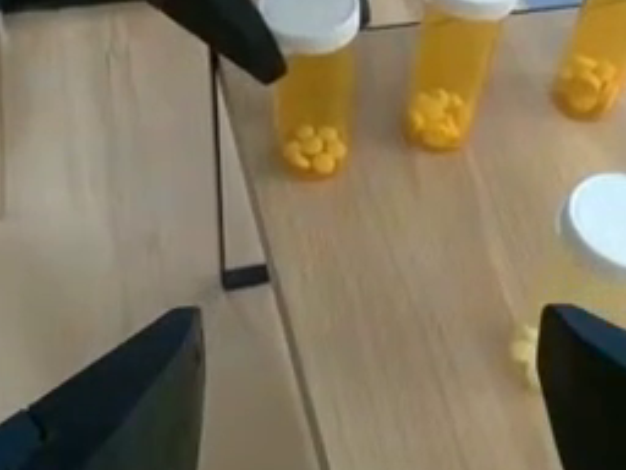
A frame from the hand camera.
distance camera the point at (x=189, y=395)
Use centimetres. Tell me briefly.
9.5 centimetres.
At what distance from the camera does the point at (x=169, y=432) appear (centimetres)? Tell me briefly.
Maybe 8.7 centimetres.
The point at (x=568, y=152) is how far from the camera (centimetres)? Tell me briefly.
26.6 centimetres, roughly.
How far away from the viewer does the point at (x=292, y=216) sit (centimetres)? Tell me briefly.
23.9 centimetres, roughly.
Does the point at (x=79, y=111) fall at a range of less than 110 centimetres from the camera? (Y/N)
Y
Depth to the point at (x=316, y=94), please. Use centimetres. Answer in a sentence.
That's 22.9 centimetres.
I want to know how far the point at (x=40, y=204) is from the camera. Use centimetres. Answer in a sentence.
The depth is 41.9 centimetres.
In three-dimensional space, how far apart are the point at (x=40, y=204) and the point at (x=568, y=152) (centimetres)? Tell me briefly.
roughly 27.6 centimetres
